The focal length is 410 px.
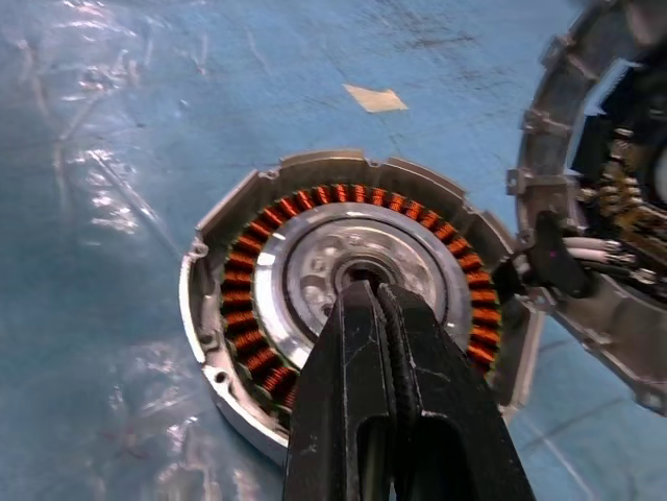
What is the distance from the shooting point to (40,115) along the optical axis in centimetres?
17.1

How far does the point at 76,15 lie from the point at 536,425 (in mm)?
288

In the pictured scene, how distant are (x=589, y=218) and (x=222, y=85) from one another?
6.83 inches

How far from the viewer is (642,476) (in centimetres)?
12.4

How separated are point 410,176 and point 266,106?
96 millimetres

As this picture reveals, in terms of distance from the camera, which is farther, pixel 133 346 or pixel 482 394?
pixel 133 346

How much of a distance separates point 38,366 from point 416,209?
0.399 ft

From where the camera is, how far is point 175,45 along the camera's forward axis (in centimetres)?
21.8

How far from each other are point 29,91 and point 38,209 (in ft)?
0.236

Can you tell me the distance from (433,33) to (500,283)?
0.223m

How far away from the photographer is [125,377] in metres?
0.118

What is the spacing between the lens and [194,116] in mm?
186

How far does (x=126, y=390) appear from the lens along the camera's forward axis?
11.6 centimetres

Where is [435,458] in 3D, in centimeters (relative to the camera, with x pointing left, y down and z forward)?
(-1.5, 2.9, 5.8)

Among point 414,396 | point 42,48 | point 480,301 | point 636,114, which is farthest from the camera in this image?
point 42,48

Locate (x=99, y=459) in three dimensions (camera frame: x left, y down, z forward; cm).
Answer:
(6.0, 5.3, 10.6)

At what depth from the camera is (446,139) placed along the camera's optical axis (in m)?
0.206

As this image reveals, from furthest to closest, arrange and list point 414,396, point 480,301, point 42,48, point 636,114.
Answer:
point 42,48 > point 480,301 > point 636,114 > point 414,396

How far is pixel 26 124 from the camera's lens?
0.166m

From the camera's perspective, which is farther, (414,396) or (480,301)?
(480,301)

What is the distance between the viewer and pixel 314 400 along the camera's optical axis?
0.063 m

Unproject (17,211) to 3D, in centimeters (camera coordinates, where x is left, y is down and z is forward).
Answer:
(10.9, -1.5, 14.1)

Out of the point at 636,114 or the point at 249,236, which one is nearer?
the point at 636,114
